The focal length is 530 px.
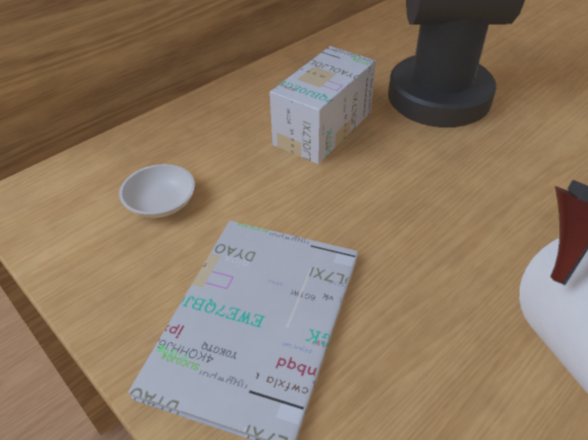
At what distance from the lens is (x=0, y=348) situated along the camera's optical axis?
133.1cm

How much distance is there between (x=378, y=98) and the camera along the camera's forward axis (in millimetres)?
737

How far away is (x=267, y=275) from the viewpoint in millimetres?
505

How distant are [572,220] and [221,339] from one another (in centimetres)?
29.5

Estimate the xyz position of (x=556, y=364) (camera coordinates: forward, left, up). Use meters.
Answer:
(0.448, -0.222, -0.122)

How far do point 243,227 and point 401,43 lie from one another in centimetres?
47.3

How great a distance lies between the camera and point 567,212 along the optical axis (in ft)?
0.892

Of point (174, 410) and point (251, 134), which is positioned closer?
point (174, 410)

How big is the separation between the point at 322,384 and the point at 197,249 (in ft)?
0.634

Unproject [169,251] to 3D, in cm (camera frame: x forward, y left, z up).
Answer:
(54.4, 12.7, -3.2)

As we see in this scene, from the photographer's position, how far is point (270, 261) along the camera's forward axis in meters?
0.517

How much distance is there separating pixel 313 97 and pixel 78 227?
0.962ft

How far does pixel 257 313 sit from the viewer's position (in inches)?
18.69

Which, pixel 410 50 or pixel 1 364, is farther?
pixel 1 364

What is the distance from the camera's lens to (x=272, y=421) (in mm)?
405

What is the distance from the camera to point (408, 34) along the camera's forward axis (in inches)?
34.19

